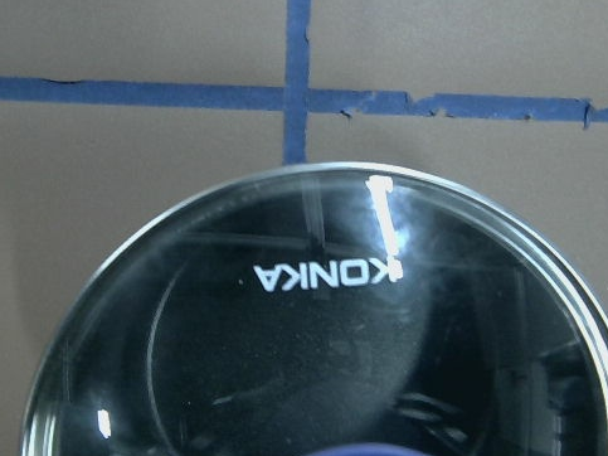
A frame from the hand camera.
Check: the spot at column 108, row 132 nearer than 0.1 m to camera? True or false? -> False
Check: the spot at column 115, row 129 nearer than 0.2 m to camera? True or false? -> False
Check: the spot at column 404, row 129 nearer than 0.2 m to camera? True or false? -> False
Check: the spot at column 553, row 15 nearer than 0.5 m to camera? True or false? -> True
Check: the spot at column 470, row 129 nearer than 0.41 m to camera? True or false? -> True
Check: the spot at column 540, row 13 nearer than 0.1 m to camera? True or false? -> False
